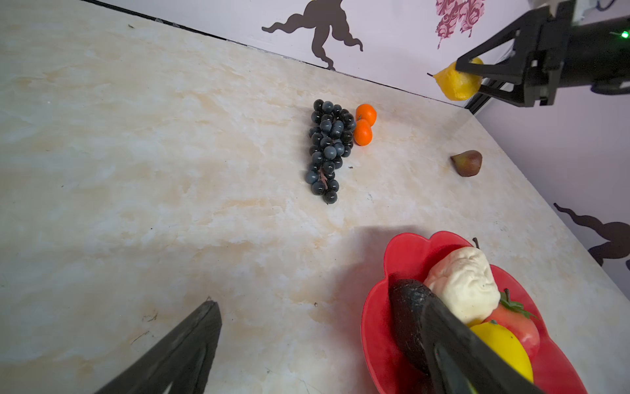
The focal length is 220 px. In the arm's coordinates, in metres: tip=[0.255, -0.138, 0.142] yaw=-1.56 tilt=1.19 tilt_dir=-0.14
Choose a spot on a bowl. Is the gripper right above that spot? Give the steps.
Bowl: at (412, 252)
Spot straight below the gripper: (266, 349)
Gap right in the picture ≈ 0.154 m
Gap up in the picture ≈ 0.090 m
Picture right, in the arm's axes = (cos(yaw), sin(yaw)) = (cos(-1.56), sin(-1.56)) = (0.011, -1.000)
Picture up, in the arm's axes = (-sin(yaw), cos(yaw)) = (1.000, 0.011)
Move = gap right · picture right + gap up · picture up = 0.154 · (0.011, -1.000) + 0.090 · (1.000, 0.011) = (0.092, -0.153) m
Goal = tip + move = (0.255, -0.138) + (0.092, -0.153) = (0.347, -0.291) m
Length of the move = √(0.092² + (-0.153)²) = 0.179 m
Lined up (within 0.02 m)? 0.179 ≥ 0.02, so no
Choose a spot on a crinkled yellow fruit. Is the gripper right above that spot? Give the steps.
Crinkled yellow fruit: at (458, 84)
Spot straight below the gripper: (266, 349)
Gap right in the picture ≈ 0.197 m
Gap up in the picture ≈ 0.274 m
Picture right, in the arm's axes = (cos(yaw), sin(yaw)) = (cos(-1.56), sin(-1.56)) = (0.011, -1.000)
Picture up, in the arm's axes = (-sin(yaw), cos(yaw)) = (1.000, 0.011)
Move = gap right · picture right + gap up · picture up = 0.197 · (0.011, -1.000) + 0.274 · (1.000, 0.011) = (0.276, -0.194) m
Goal = tip + move = (0.255, -0.138) + (0.276, -0.194) = (0.531, -0.332) m
Length of the move = √(0.276² + (-0.194)²) = 0.337 m
Lined up (within 0.02 m)? 0.337 ≥ 0.02, so no
